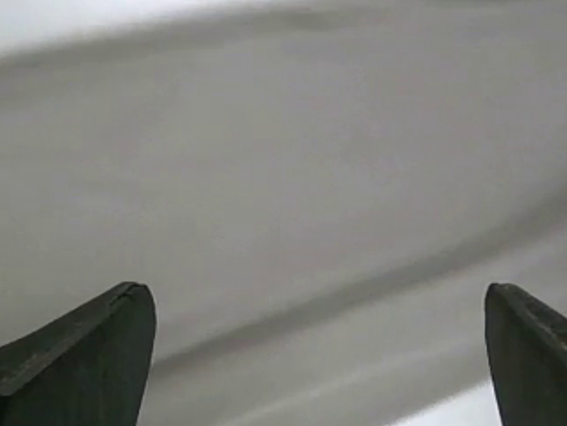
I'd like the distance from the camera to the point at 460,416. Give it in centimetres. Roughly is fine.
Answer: Roughly 35 centimetres.
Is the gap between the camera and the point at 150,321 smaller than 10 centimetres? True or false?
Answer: False.
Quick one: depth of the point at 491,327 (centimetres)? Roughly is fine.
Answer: Roughly 14 centimetres.
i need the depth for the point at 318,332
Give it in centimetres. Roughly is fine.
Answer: Roughly 32 centimetres.
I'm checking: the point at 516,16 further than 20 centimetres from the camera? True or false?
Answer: True.
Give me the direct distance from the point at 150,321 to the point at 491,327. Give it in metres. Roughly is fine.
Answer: Roughly 0.07 metres.
